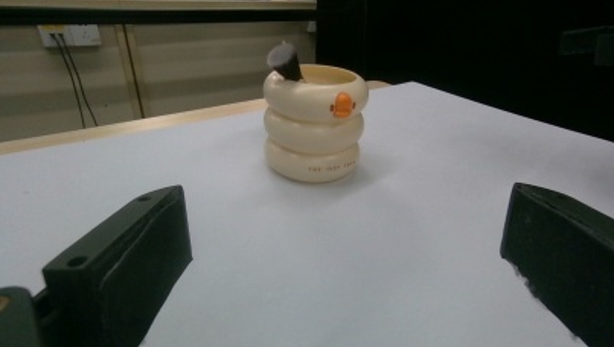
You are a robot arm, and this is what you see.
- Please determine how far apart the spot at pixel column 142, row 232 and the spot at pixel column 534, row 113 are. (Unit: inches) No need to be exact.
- 45 in
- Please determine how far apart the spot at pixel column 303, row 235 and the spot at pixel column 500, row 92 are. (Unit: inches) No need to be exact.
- 40 in
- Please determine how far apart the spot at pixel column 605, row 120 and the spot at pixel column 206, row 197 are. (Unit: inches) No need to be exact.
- 39 in
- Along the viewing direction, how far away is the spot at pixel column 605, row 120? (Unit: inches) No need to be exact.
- 32 in
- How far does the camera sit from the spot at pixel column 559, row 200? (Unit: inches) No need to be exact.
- 3 in
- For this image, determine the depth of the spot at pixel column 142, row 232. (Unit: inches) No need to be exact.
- 3 in
